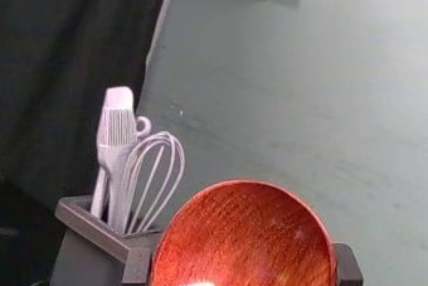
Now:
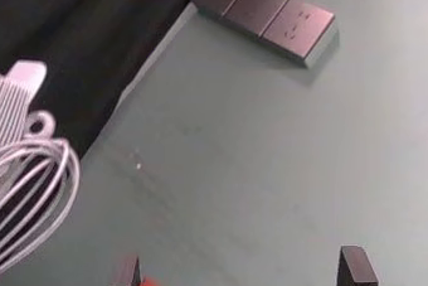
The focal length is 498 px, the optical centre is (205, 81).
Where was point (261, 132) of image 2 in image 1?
[269, 56]
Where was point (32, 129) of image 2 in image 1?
[137, 128]
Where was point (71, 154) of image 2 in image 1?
[173, 137]
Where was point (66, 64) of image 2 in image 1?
[92, 54]
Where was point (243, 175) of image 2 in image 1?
[266, 94]
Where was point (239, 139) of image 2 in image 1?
[254, 66]
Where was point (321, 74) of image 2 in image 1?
out of view
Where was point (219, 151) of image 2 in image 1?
[241, 81]
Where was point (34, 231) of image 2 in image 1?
[167, 184]
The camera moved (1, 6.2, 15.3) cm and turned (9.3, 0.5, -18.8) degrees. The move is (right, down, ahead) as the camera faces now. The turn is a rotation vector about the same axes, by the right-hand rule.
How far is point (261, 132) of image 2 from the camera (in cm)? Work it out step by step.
In image 1: (269, 56)
Lens distortion: small
With the camera's turn undone = (269, 56) rotated by (-9.3, -0.5, 18.8) degrees = (257, 157)
Shift in y = 157 − 132 = 25 px
Pixels from centre = 157 − 81 = 76 px
Depth = (focal length × move down − pixels from centre × move ahead) / shift = (498 × 6.2 − 76 × 15.3) / 25 = (3087.6 − 1162.8) / 25 = 1924.8 / 25 = 77.0 cm
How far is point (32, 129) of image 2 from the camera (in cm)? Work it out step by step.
In image 1: (137, 128)
Lens distortion: small
With the camera's turn undone = (137, 128) rotated by (-9.3, -0.5, 18.8) degrees = (106, 184)
Shift in x = 106 − 32 = 74 px
Pixels from centre = 106 − 205 = -99 px
Depth = (focal length × move right − pixels from centre × move ahead) / shift = (498 × 1 − (-99) × 15.3) / 74 = (498 − (-1514.7)) / 74 = 2012.7 / 74 = 27.2 cm
